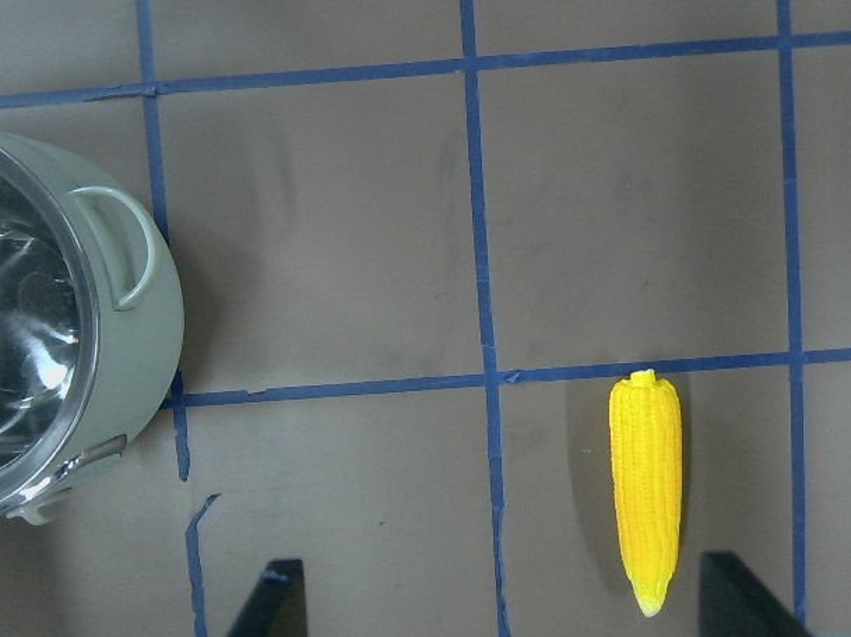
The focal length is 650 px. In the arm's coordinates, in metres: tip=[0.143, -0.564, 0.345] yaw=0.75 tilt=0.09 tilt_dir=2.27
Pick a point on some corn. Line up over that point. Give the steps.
Corn: at (644, 404)
Going straight down, the gripper lands at: (468, 404)
Offset right in the image ≈ 0.124 m
Offset up in the image ≈ 0.002 m
Image right, in the arm's axes = (cos(yaw), sin(yaw)) = (cos(0.75), sin(0.75)) = (0.732, 0.682)
Image up, in the arm's axes = (-sin(yaw), cos(yaw)) = (-0.682, 0.732)
Move = offset right × image right + offset up × image up = 0.124 × (0.732, 0.682) + 0.002 × (-0.682, 0.732) = (0.089, 0.086) m
Target = tip + move = (0.143, -0.564) + (0.089, 0.086) = (0.232, -0.478) m
Distance to move = √(0.089² + 0.086²) = 0.124 m
Lined up before moving (within 0.02 m)? 0.124 ≥ 0.02, so no
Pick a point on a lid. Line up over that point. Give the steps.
Lid: at (45, 296)
Going straight down, the gripper lands at: (468, 404)
Offset right in the image ≈ -0.300 m
Offset up in the image ≈ 0.086 m
Image right, in the arm's axes = (cos(yaw), sin(yaw)) = (cos(0.75), sin(0.75)) = (0.732, 0.682)
Image up, in the arm's axes = (-sin(yaw), cos(yaw)) = (-0.682, 0.732)
Move = offset right × image right + offset up × image up = -0.300 × (0.732, 0.682) + 0.086 × (-0.682, 0.732) = (-0.278, -0.142) m
Target = tip + move = (0.143, -0.564) + (-0.278, -0.142) = (-0.135, -0.706) m
Distance to move = √((-0.278)² + (-0.142)²) = 0.312 m
Lined up before moving (within 0.02 m)? 0.312 ≥ 0.02, so no
